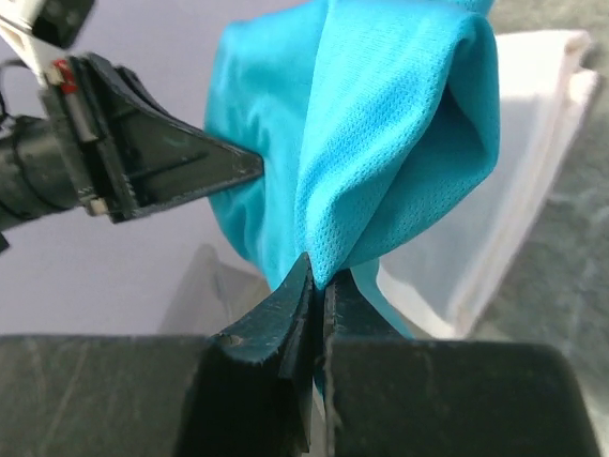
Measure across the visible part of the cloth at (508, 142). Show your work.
Physical size ~ 21.5 cm
Edges: (414, 323), (567, 31)
Size in the image = sqrt((567 - 414)**2 + (323 - 31)**2) = 330 px
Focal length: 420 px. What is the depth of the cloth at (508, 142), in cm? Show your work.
Depth = focal length * physical size / size in the image = 420 * 21.5 / 330 = 27.4 cm
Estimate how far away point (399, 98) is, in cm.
11.0
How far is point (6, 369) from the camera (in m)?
0.03
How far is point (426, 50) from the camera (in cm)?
10.7
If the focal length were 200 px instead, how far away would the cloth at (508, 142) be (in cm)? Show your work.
Depth = focal length * physical size / size in the image = 200 * 21.5 / 330 = 13.0 cm
